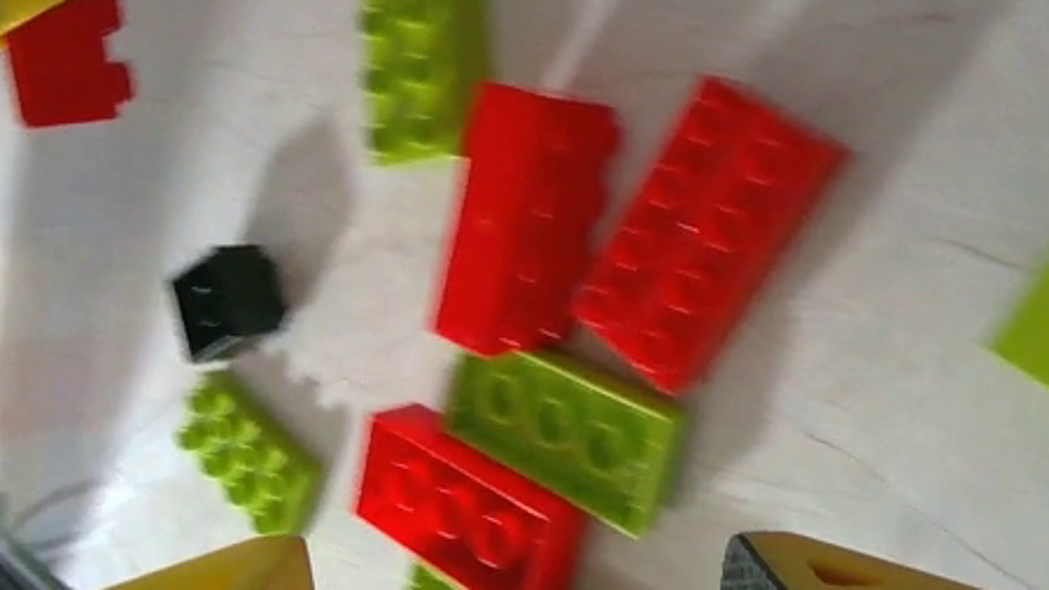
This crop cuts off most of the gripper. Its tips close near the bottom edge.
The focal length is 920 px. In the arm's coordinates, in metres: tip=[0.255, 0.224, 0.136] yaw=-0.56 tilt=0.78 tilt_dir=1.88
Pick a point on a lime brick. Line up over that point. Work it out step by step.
Lime brick: at (590, 434)
Where the gripper would land: (876, 406)
Gap right in the image ≈ -0.064 m
Gap up in the image ≈ -0.012 m
Image right, in the arm's axes = (cos(yaw), sin(yaw)) = (cos(-0.56), sin(-0.56)) = (0.847, -0.531)
Image up, in the arm's axes = (-sin(yaw), cos(yaw)) = (0.531, 0.847)
Move = gap right × image right + gap up × image up = -0.064 × (0.847, -0.531) + (-0.012) × (0.531, 0.847) = (-0.061, 0.024) m
Goal = tip + move = (0.255, 0.224) + (-0.061, 0.024) = (0.194, 0.248) m
Distance to move = √((-0.061)² + 0.024²) = 0.066 m
Already lined up (within 0.02 m)? 0.066 ≥ 0.02, so no
